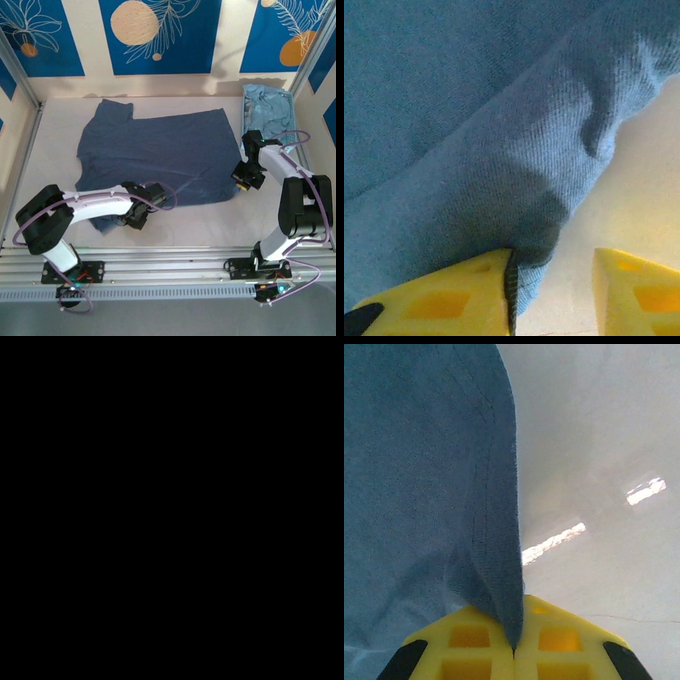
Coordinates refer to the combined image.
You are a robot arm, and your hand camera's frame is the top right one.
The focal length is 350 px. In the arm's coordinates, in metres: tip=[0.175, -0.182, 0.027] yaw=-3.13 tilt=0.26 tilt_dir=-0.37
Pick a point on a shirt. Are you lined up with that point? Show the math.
Shirt: pixel (444, 86)
Going straight down, the gripper lands at: (563, 237)
Gap right in the picture ≈ -0.030 m
Gap up in the picture ≈ 0.046 m
Picture right, in the arm's axes = (cos(yaw), sin(yaw)) = (cos(-3.13), sin(-3.13)) = (-1.000, -0.012)
Picture up, in the arm's axes = (-sin(yaw), cos(yaw)) = (0.012, -1.000)
Move = gap right × picture right + gap up × picture up = -0.030 × (-1.000, -0.012) + 0.046 × (0.012, -1.000) = (0.031, -0.046) m
Goal = tip + move = (0.175, -0.182) + (0.031, -0.046) = (0.206, -0.228) m
Distance to move = √(0.031² + (-0.046)²) = 0.055 m
Lined up (within 0.02 m)? 0.055 ≥ 0.02, so no
